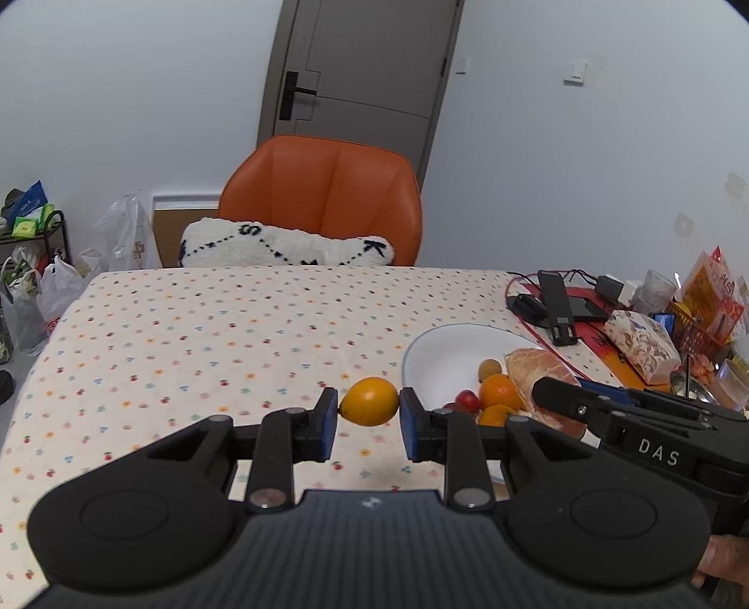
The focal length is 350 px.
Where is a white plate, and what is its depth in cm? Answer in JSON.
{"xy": [440, 362], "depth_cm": 34.4}
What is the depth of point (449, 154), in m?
1.574
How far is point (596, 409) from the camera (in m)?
0.147
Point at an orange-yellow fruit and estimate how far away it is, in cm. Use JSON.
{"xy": [370, 402], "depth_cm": 15.3}
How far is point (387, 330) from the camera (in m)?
0.409
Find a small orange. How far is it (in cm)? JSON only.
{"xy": [497, 389], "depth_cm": 29.6}
